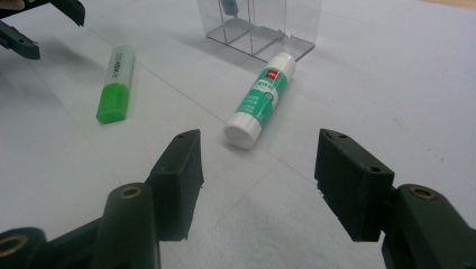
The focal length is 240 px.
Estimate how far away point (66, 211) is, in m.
0.171
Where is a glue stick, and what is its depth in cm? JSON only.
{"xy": [247, 122], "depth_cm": 17.3}
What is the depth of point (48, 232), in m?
0.163
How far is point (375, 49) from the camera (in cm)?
25.0
